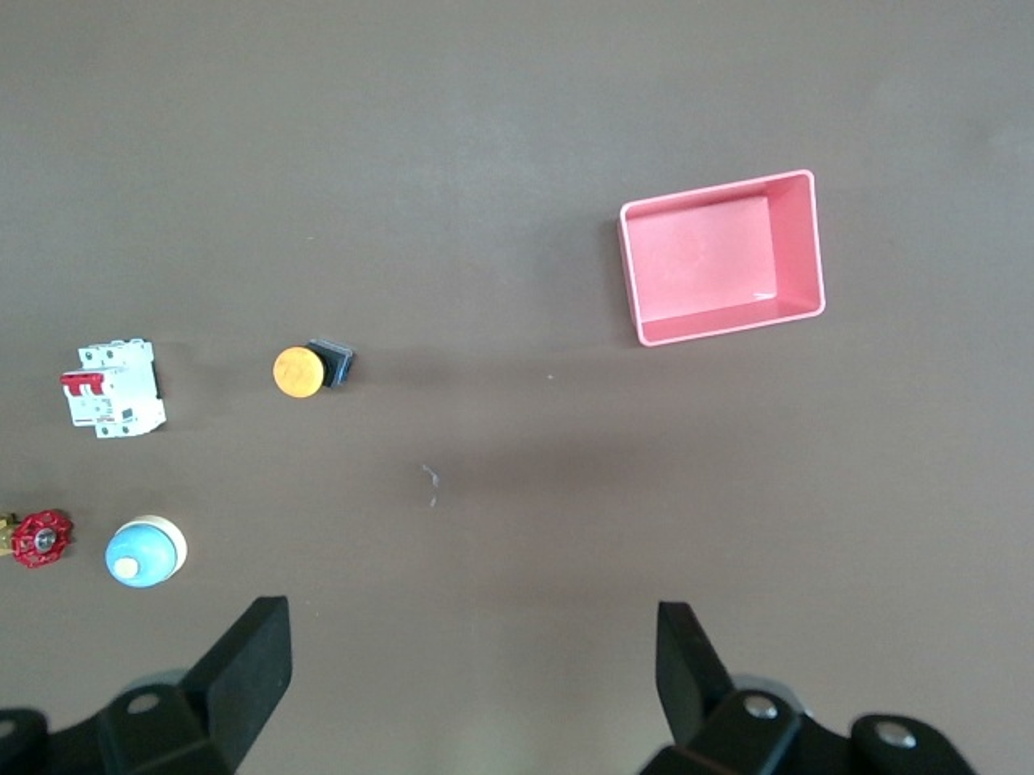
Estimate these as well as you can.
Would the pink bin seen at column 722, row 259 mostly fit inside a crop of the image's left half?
No
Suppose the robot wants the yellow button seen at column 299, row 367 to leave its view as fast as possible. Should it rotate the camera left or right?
Right
